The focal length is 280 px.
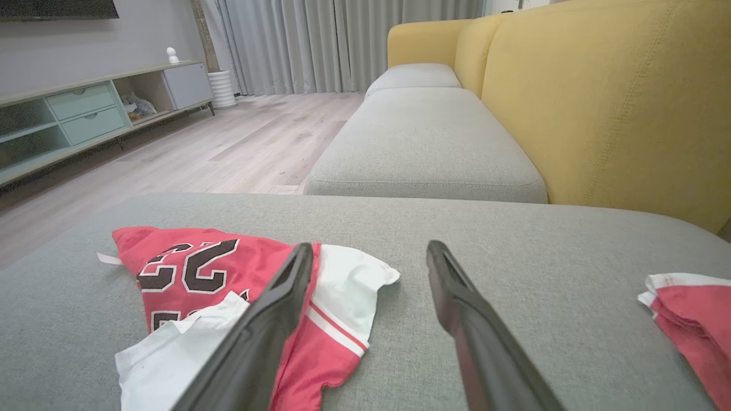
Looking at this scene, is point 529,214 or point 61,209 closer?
point 529,214

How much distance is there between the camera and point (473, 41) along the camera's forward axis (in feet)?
5.393

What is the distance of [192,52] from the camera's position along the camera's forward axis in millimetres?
2868

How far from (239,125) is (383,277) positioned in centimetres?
266.3

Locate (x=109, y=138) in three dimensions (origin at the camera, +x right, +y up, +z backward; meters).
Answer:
(-1.746, 0.616, -1.850)

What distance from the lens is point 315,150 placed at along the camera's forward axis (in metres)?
1.804

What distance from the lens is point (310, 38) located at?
3281 millimetres

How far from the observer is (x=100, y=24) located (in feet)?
6.511

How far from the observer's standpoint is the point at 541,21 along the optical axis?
0.769 meters

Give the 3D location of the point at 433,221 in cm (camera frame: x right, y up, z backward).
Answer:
(9.6, 1.1, -40.3)

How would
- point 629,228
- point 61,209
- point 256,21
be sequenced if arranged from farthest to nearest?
point 256,21 > point 61,209 > point 629,228

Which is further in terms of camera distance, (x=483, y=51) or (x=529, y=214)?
(x=483, y=51)

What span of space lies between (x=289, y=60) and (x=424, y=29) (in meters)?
1.803

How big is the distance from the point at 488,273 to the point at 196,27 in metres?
3.825

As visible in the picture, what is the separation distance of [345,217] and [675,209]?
0.588 metres

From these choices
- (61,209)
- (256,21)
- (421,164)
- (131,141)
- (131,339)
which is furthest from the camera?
(256,21)

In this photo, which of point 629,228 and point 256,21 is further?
point 256,21

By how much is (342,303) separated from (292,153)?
1.662 meters

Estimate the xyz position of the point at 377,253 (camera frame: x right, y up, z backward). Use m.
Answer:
(0.014, -0.030, -0.343)

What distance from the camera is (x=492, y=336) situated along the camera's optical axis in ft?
0.225

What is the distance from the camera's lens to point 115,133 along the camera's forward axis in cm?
189.1

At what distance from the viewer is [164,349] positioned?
0.808ft

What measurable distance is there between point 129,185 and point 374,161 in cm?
160.7
